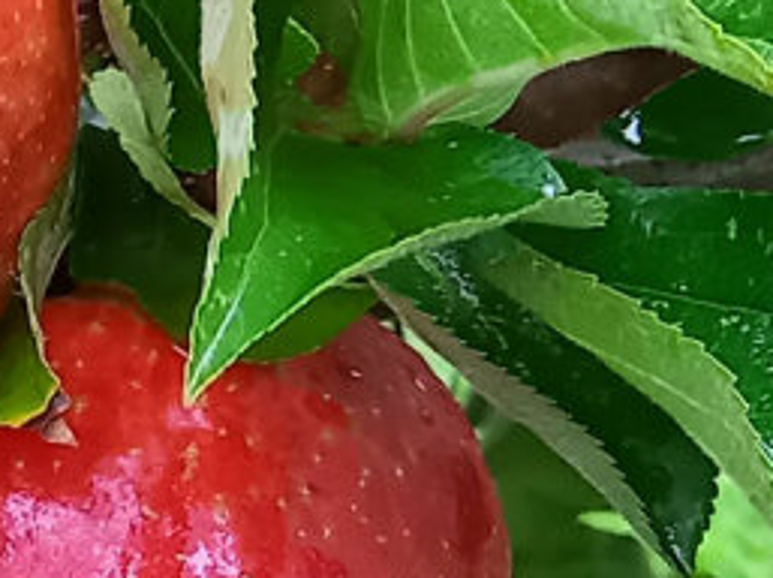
How far does the shaded leaf at (560, 398) lie from the point of view of this shot? No need to be exact. Answer in a sentence.

Looking through the camera, the shaded leaf at (560, 398) is about 31 centimeters away.

How far does the surface at (419, 546) lie from the point of view of this shot? No need to be exact. Answer in a sentence.

Looking through the camera, the surface at (419, 546) is about 31 centimeters away.

How far does the surface at (341, 182) lie from the point of view of this shot? No need to be exact. Answer in a sentence.

Looking through the camera, the surface at (341, 182) is about 27 centimeters away.

How far does the surface at (548, 386) lie from the point of view of this shot? No need to be exact. Answer in a sentence.

Looking through the camera, the surface at (548, 386) is about 31 centimeters away.

